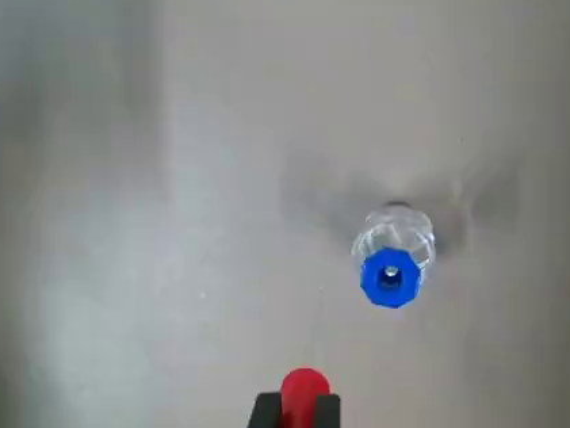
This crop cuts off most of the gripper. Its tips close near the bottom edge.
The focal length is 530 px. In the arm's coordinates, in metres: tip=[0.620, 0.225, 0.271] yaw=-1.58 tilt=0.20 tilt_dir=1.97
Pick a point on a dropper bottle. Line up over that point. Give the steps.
Dropper bottle: at (391, 256)
Going straight down, the gripper lands at: (364, 277)
Error right in the image ≈ 0.016 m
Error up in the image ≈ 0.013 m
Image right, in the arm's axes = (cos(yaw), sin(yaw)) = (cos(-1.58), sin(-1.58)) = (-0.009, -1.000)
Image up, in the arm's axes = (-sin(yaw), cos(yaw)) = (1.000, -0.009)
Move = error right * image right + error up * image up = 0.016 * (-0.009, -1.000) + 0.013 * (1.000, -0.009) = (0.013, -0.016) m
Goal = tip + move = (0.620, 0.225) + (0.013, -0.016) = (0.633, 0.209) m
Distance to move = sqrt(0.013^2 + (-0.016)^2) = 0.021 m
Lined up before moving (within 0.02 m)? 0.021 >= 0.02, so no
